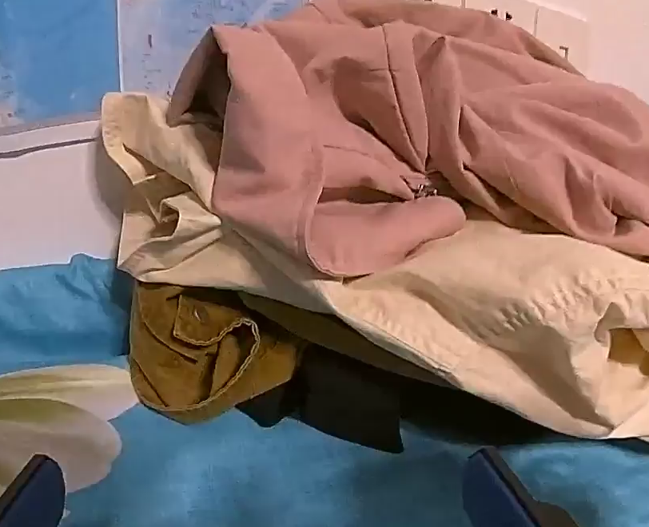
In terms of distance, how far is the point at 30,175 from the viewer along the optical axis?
0.315m

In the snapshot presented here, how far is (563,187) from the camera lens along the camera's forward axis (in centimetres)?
25.0

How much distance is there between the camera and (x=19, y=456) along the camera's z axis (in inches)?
9.15

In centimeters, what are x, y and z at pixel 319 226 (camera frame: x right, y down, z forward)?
(-0.2, -1.8, 23.6)

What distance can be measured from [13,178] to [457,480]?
1.189 ft

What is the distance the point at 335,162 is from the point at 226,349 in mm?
119

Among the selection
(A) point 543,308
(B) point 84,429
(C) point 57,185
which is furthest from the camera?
(C) point 57,185

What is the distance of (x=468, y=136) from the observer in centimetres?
26.5

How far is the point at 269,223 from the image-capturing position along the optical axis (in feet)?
0.746

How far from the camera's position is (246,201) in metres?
0.236

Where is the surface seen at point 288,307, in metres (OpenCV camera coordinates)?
(-0.019, 0.023, 0.261)

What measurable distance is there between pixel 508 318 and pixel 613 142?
0.152m

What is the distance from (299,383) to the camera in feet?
0.920

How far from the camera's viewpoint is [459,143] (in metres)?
0.265

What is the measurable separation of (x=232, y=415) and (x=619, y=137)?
0.975 feet

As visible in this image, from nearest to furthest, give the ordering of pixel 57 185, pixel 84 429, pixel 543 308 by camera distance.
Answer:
pixel 543 308
pixel 84 429
pixel 57 185

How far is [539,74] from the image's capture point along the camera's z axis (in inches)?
12.08

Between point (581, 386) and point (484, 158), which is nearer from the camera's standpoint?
point (581, 386)

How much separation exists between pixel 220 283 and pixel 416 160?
5.10 inches

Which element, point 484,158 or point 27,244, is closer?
point 484,158

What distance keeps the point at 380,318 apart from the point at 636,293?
0.394 feet

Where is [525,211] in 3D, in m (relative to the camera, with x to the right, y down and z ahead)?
(0.114, -0.031, 0.264)

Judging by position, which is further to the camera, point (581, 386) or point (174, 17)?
point (174, 17)
